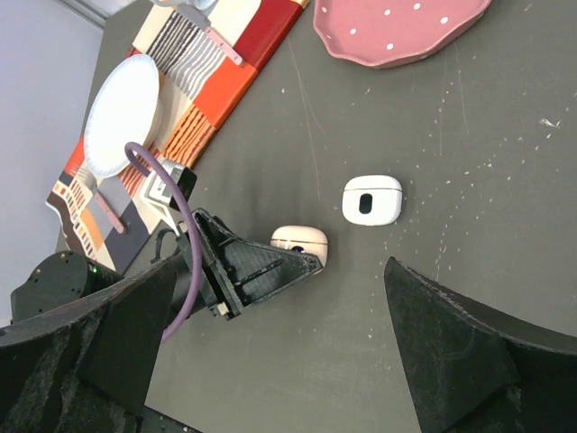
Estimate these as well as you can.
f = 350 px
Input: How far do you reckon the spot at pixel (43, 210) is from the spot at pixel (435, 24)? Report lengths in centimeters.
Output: About 75.7 cm
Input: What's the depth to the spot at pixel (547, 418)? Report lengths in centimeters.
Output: About 6.0 cm
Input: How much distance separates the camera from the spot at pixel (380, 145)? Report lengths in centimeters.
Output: About 34.0 cm
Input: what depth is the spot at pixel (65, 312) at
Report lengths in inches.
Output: About 3.5 in
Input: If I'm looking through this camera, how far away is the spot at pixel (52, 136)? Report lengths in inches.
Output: About 28.6 in
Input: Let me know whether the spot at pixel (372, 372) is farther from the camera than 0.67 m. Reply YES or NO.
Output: NO
